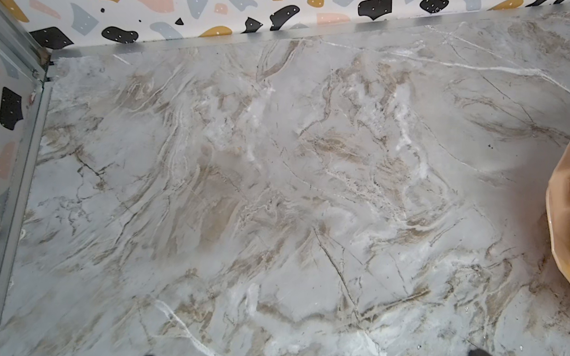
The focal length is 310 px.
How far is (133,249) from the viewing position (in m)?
0.351

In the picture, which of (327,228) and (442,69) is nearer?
(327,228)

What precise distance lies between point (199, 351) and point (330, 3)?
47.7 centimetres

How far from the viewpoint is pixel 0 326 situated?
1.086 ft

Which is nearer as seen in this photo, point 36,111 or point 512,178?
point 512,178

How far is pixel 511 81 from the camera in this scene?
1.394 feet

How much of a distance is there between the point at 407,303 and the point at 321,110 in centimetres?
24.7

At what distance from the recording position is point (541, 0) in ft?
1.682

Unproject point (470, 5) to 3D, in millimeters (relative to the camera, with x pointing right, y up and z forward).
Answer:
(317, 272, 512)

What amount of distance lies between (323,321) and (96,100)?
395 millimetres

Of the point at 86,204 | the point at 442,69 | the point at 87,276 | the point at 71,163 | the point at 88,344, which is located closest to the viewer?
the point at 88,344

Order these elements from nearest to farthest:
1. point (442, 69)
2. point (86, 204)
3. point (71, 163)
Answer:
point (86, 204), point (71, 163), point (442, 69)

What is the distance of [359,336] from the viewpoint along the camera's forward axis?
0.973ft

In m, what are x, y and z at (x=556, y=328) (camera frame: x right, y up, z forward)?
(0.278, -0.144, 0.285)

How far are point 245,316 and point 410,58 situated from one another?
0.400 metres

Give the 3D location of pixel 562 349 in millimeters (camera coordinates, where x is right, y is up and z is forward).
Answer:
(278, -160, 277)

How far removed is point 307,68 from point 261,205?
0.677 feet

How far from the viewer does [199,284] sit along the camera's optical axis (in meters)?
0.330

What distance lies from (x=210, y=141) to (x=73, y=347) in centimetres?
24.4

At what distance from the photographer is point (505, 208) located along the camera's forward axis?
0.344 meters

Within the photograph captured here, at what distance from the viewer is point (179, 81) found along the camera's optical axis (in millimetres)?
453

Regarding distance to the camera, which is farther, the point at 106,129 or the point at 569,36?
the point at 569,36

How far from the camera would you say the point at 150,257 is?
34.6 centimetres
